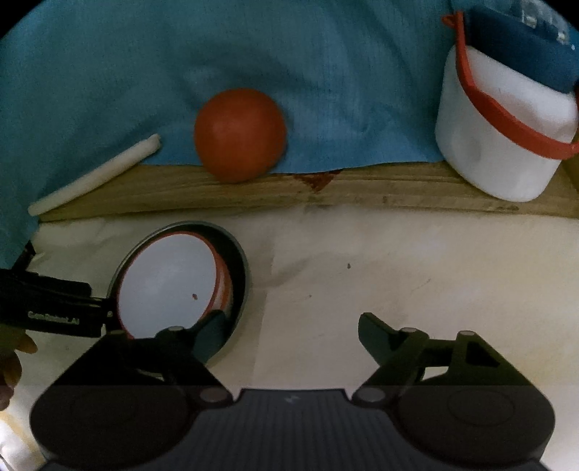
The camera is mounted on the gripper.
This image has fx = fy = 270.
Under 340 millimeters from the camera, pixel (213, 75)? Yes
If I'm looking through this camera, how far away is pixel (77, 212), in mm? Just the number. 226
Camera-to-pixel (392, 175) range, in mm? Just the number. 180
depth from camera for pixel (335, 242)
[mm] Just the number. 210
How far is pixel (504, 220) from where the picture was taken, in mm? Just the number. 179
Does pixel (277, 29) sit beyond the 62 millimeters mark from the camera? Yes
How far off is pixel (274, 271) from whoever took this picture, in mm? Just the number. 203
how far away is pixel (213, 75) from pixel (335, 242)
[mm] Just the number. 164
